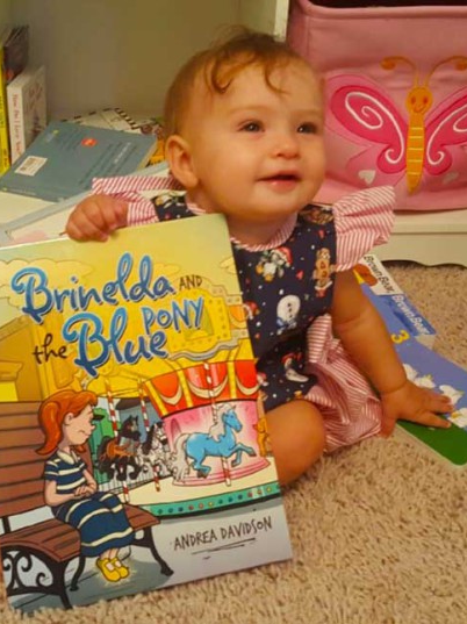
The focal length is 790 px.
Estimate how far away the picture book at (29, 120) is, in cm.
121.3
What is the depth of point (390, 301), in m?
1.022
